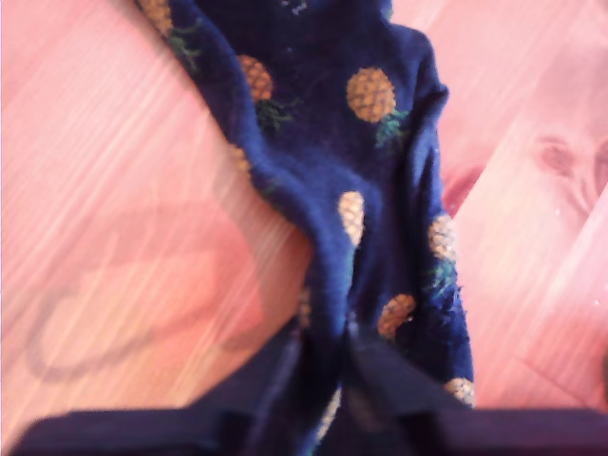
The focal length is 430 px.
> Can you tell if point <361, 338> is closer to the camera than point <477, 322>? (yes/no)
Yes
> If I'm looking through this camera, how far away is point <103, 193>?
~5.3 inches
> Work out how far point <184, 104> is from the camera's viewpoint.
~5.6 inches
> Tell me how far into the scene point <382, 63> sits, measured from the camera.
~5.5 inches
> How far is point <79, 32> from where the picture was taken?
~5.3 inches
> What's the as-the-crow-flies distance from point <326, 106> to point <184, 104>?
~1.8 inches
